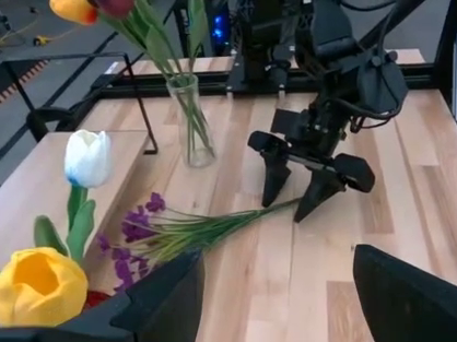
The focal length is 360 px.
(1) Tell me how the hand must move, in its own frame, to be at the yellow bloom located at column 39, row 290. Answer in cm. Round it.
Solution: 9cm to the left; 2cm down; 1cm forward.
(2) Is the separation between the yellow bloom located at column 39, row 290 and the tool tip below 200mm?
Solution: Yes.
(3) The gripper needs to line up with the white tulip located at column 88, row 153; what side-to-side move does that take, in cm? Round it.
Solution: 13cm to the left.
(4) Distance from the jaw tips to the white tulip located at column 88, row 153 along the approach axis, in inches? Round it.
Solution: Approx. 7in.
